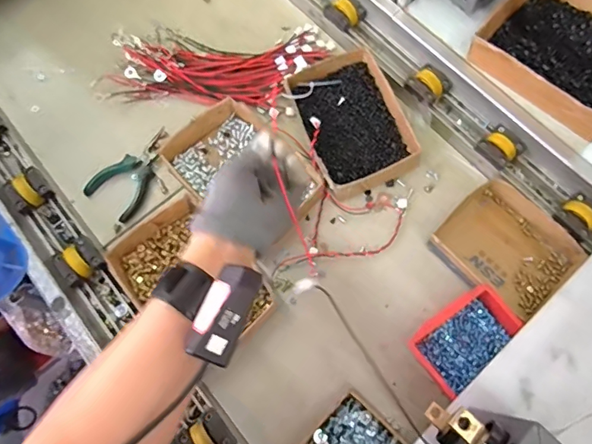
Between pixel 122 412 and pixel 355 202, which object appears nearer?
pixel 122 412

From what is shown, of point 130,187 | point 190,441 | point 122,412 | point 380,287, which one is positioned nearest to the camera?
point 122,412

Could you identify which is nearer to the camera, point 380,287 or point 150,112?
point 380,287

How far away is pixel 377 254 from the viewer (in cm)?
66.9

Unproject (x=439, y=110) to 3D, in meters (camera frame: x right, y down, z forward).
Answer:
(0.231, -0.179, 0.717)

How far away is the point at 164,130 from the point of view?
75.9 cm

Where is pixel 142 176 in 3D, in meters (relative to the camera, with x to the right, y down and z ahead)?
(-0.240, -0.072, 0.742)

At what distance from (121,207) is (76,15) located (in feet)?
1.447

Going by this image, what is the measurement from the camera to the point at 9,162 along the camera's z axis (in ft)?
2.503

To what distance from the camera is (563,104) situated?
60.2 cm

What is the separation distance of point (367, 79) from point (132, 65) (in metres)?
0.411

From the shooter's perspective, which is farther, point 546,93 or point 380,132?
point 380,132

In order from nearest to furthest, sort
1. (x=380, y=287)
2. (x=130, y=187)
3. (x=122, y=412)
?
(x=122, y=412) → (x=380, y=287) → (x=130, y=187)

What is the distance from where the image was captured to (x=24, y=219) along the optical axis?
70.6cm

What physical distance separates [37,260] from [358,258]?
1.424 feet

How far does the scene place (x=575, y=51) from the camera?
2.074ft

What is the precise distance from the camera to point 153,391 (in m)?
0.331

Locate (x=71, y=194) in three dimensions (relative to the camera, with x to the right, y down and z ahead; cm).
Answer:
(-35.4, -4.4, 76.0)

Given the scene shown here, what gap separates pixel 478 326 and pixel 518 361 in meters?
0.085

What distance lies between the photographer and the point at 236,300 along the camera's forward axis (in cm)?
33.4

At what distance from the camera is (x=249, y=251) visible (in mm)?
398

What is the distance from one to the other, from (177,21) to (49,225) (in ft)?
1.430

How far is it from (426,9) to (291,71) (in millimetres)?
236
